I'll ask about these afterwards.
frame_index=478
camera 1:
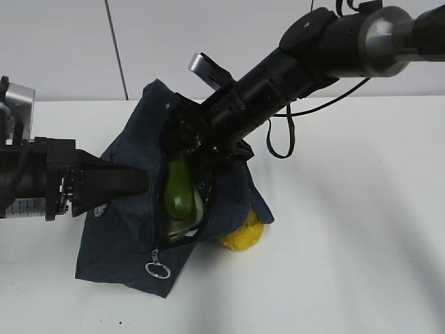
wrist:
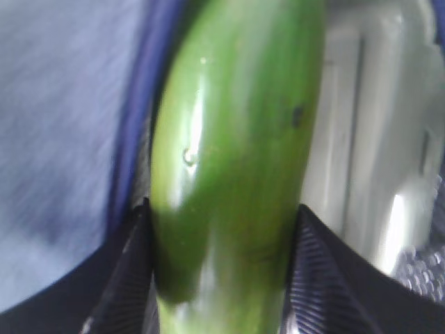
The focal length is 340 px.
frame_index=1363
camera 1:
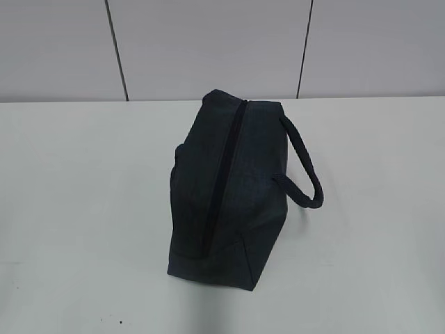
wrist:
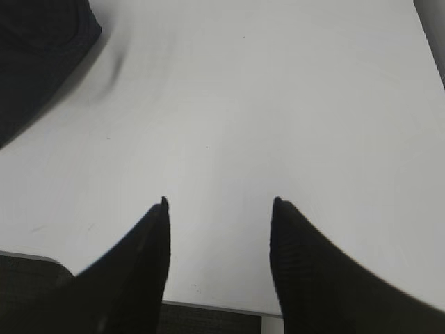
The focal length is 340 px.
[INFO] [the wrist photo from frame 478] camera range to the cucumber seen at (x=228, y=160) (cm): 8.7
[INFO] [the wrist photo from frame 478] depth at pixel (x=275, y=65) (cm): 8.1
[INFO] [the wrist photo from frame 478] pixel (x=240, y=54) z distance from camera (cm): 7.9
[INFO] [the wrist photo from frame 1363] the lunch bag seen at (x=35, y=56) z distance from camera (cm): 36.3
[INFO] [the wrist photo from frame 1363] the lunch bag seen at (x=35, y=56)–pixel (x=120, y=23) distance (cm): 19.1
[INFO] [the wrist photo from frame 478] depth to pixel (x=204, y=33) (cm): 8.1
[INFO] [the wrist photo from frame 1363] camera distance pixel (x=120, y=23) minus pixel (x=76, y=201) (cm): 16.4
